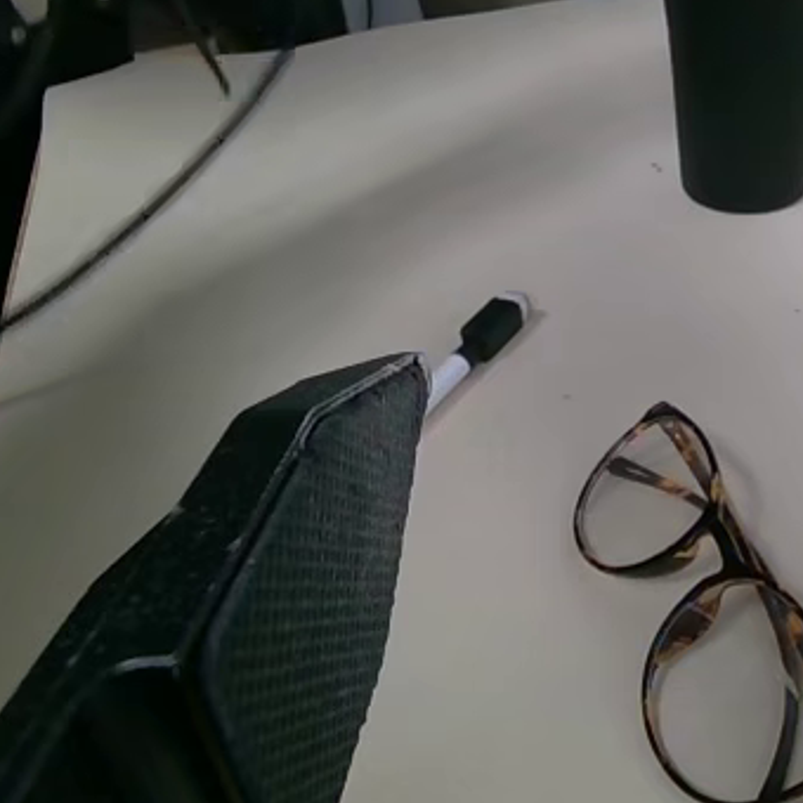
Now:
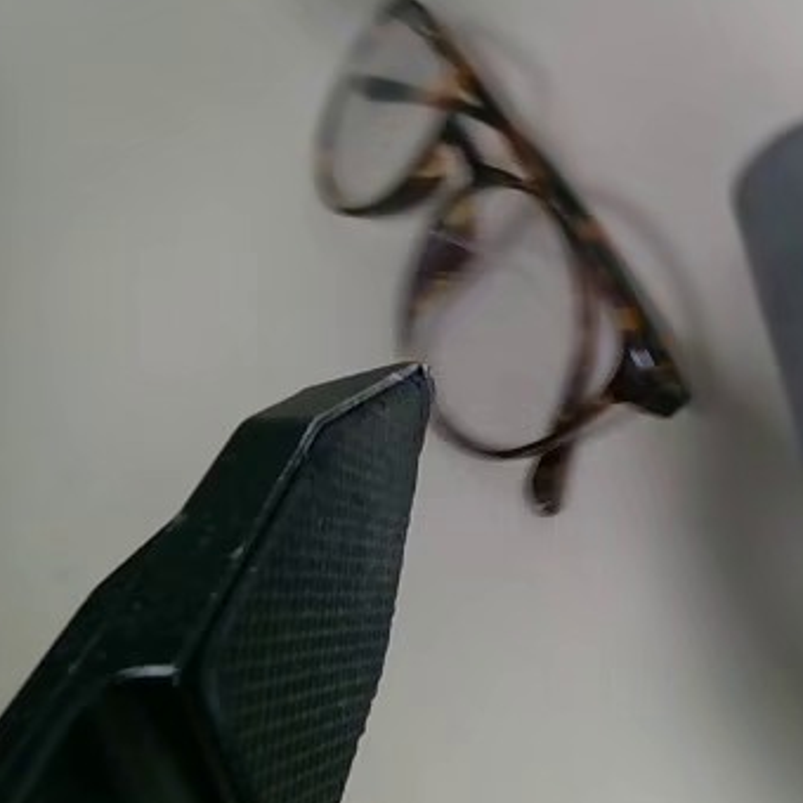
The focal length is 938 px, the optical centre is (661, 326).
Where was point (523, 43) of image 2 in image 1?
[747, 460]
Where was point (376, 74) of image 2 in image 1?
[625, 457]
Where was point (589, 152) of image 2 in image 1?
[799, 561]
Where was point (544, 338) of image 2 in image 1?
[757, 712]
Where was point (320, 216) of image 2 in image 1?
[572, 564]
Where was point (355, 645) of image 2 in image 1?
on the gripper
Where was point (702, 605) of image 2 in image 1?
out of view
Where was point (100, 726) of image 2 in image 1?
on the gripper
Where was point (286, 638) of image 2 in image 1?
on the gripper
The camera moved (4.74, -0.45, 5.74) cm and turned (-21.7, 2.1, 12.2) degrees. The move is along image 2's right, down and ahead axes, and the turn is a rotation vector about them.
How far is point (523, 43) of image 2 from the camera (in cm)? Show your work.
Match in image 1: (747, 460)
Lens distortion: small
Corrected for the turn = (747, 460) rotated by (21.7, -2.1, -12.2) degrees = (702, 84)
Shift in x = 702 - 523 = 179 px
Pixels from centre = 702 - 661 = 41 px
Depth = (focal length × move right - pixels from centre × move ahead) / shift = (938 × 4.74 - 41 × 5.74) / 179 = (4446.12 - 235.34) / 179 = 4210.78 / 179 = 23.5 cm
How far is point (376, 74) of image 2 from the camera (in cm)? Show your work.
Match in image 1: (625, 457)
Lens distortion: small
Corrected for the turn = (625, 457) rotated by (21.7, -2.1, -12.2) degrees = (580, 108)
Shift in x = 580 - 376 = 204 px
Pixels from centre = 580 - 661 = -81 px
Depth = (focal length × move right - pixels from centre × move ahead) / shift = (938 × 4.74 - (-81) × 5.74) / 204 = (4446.12 - (-464.94)) / 204 = 4911.06 / 204 = 24.1 cm
